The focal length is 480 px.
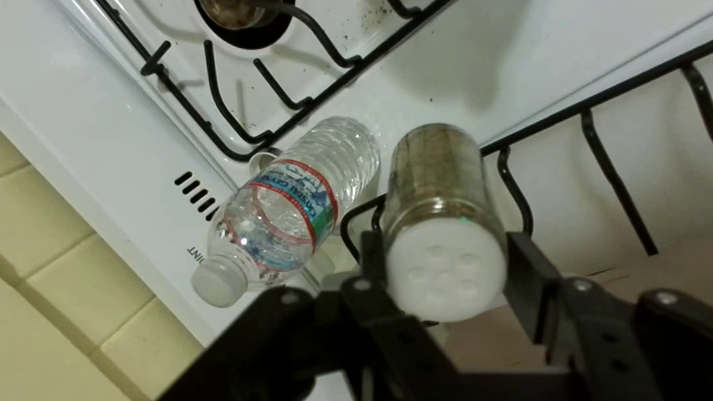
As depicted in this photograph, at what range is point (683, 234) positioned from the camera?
0.338 m

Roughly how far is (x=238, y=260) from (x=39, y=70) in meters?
0.293

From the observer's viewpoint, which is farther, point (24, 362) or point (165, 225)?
point (165, 225)

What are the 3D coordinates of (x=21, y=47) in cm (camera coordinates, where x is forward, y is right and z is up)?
(40.6, -28.4, 12.9)

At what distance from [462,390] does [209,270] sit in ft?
0.636

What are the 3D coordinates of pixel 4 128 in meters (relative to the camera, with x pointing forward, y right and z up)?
(0.398, -0.293, 0.060)

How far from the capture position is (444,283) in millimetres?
151

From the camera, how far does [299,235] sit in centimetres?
28.7

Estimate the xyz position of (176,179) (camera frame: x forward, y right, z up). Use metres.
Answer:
(0.451, -0.170, 0.020)

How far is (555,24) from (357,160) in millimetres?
162

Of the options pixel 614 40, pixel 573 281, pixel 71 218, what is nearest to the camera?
pixel 573 281

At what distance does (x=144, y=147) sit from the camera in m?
0.443

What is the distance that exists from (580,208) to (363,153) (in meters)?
0.168

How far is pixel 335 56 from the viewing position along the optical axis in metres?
0.350

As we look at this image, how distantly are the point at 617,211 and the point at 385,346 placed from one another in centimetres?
31.6

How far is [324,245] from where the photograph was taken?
1.579ft

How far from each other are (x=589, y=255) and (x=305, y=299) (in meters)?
0.318

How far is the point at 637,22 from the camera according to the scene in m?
0.302

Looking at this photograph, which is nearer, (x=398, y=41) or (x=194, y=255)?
(x=398, y=41)

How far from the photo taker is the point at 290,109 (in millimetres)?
427

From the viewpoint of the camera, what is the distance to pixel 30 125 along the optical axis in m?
0.394

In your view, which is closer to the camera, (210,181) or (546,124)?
(546,124)

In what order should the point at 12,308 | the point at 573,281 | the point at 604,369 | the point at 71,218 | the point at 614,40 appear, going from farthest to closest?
1. the point at 71,218
2. the point at 12,308
3. the point at 614,40
4. the point at 573,281
5. the point at 604,369
